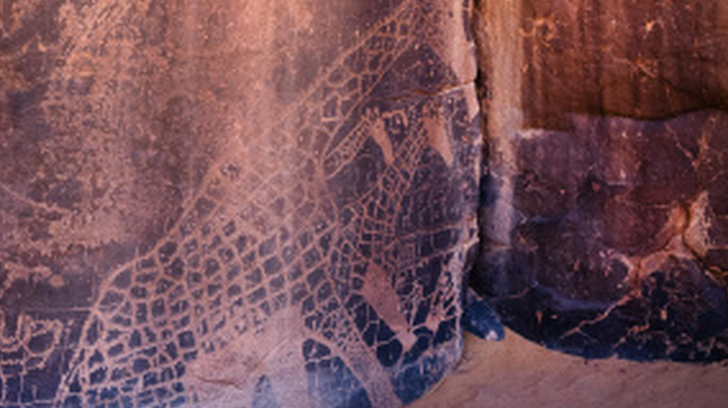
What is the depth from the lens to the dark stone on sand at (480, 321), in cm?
441.4
